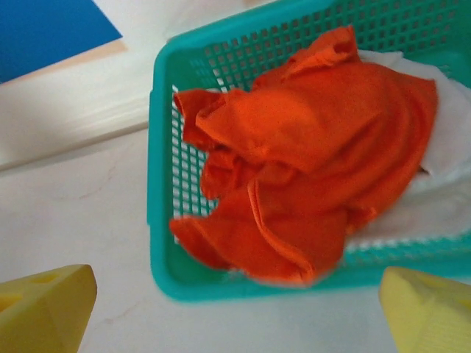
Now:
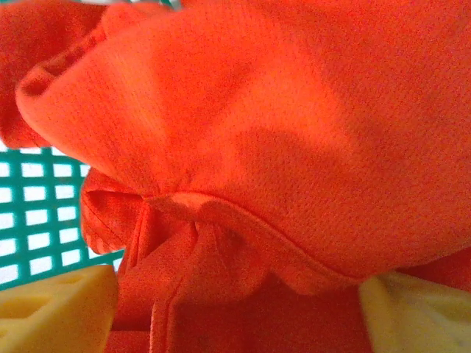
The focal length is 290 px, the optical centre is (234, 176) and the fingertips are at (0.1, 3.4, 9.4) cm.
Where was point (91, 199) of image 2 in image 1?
[208, 170]
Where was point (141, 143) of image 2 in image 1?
[243, 133]
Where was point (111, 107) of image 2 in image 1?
[233, 121]
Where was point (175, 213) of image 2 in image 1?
[254, 158]
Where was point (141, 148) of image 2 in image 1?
[243, 134]
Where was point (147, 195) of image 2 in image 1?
[243, 153]
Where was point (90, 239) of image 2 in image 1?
[205, 191]
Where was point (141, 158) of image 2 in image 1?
[243, 138]
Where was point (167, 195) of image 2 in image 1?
[252, 150]
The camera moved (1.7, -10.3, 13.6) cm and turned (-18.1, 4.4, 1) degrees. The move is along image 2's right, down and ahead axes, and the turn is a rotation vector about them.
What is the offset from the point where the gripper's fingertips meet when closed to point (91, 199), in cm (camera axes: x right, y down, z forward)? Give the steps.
Match in image 1: (208, 170)
Lens distortion: small
Without the rotation = (208, 170) rotated by (18.1, -4.4, -1) degrees = (182, 75)
Parallax in y = 75 - 199 = -124 px
Pixels from centre = 75 - 176 = -101 px
Depth = (focal length * move down - pixels from centre * move ahead) / parallax = (290 * (-10.3) - (-101) * 13.6) / (-124) = (-2987 - (-1373.6)) / (-124) = -1613.4 / (-124) = 13.0 cm
Right of the camera = (x - centre x) * depth / focal length = (91 - 234) * 13.0 / 290 = -6.4 cm
Down from the camera = (y - centre y) * depth / focal length = (199 - 176) * 13.0 / 290 = 1.0 cm
Offset = (right, down, depth) - fingertips = (-6.4, 1.0, 13.0) - (0.1, 3.4, 9.4) = (-6.5, -2.4, 3.6) cm
Is that point where the fingertips would close? no
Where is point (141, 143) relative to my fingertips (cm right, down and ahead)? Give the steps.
Match in image 1: (243, 133)
Lens distortion: small
Without the rotation = (243, 133) rotated by (18.1, -4.4, -1) degrees = (219, 31)
Parallax in y = 31 - 143 = -112 px
Pixels from centre = 31 - 176 = -145 px
Depth = (focal length * move down - pixels from centre * move ahead) / parallax = (290 * (-10.3) - (-145) * 13.6) / (-112) = (-2987 - (-1972)) / (-112) = -1015 / (-112) = 9.1 cm
Right of the camera = (x - centre x) * depth / focal length = (141 - 234) * 9.1 / 290 = -2.9 cm
Down from the camera = (y - centre y) * depth / focal length = (143 - 176) * 9.1 / 290 = -1.0 cm
Offset = (right, down, depth) - fingertips = (-2.9, -1.0, 9.1) - (0.1, 3.4, 9.4) = (-3.0, -4.4, -0.3) cm
Is that point where the fingertips would close? no
